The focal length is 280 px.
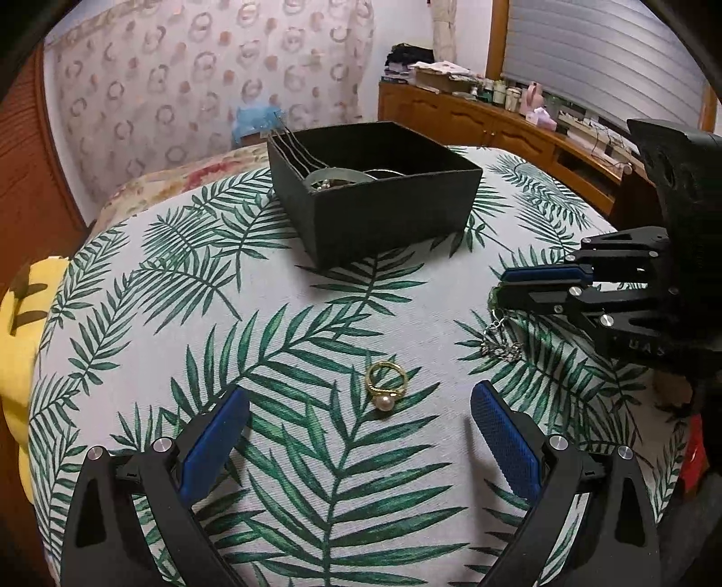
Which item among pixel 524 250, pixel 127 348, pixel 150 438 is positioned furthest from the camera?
pixel 524 250

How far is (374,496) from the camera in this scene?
9.6cm

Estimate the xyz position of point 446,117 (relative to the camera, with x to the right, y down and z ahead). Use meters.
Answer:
(0.524, -1.161, 1.354)

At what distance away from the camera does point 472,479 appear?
0.325 ft

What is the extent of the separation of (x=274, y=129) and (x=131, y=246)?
1.79 m

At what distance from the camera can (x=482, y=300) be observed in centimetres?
16.4

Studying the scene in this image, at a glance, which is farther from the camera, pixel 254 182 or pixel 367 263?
pixel 254 182

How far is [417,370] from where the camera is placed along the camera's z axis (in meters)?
0.13

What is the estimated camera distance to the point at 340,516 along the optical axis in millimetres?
90

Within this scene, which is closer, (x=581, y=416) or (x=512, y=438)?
(x=512, y=438)

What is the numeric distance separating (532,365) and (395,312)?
88mm

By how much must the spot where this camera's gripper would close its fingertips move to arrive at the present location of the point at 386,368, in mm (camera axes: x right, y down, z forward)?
(13, -5, 4)

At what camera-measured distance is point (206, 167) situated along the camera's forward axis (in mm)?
962

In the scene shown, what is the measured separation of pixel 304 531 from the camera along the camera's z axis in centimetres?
8.4

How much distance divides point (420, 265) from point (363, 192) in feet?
0.22

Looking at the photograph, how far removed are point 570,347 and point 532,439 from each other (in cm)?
11.2

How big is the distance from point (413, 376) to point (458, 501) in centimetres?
6.5

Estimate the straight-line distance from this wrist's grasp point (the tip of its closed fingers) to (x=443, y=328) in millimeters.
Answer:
56

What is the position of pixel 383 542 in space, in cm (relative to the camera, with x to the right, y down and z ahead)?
(0.9, 9.5, 8.2)

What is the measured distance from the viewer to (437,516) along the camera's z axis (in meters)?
0.09

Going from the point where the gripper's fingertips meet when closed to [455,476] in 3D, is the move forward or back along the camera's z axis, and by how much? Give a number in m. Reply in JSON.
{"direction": "back", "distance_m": 0.030}

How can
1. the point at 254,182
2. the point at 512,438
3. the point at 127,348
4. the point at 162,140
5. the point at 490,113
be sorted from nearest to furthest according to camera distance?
1. the point at 512,438
2. the point at 127,348
3. the point at 254,182
4. the point at 490,113
5. the point at 162,140

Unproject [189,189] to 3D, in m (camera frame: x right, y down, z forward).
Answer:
(-0.657, -0.451, 0.846)

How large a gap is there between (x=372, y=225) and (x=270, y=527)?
167 mm

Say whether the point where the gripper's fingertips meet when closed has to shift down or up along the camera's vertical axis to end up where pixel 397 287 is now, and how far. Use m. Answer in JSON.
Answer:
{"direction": "up", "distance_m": 0.047}

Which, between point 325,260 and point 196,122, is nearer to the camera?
point 325,260

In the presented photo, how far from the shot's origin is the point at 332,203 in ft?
0.45
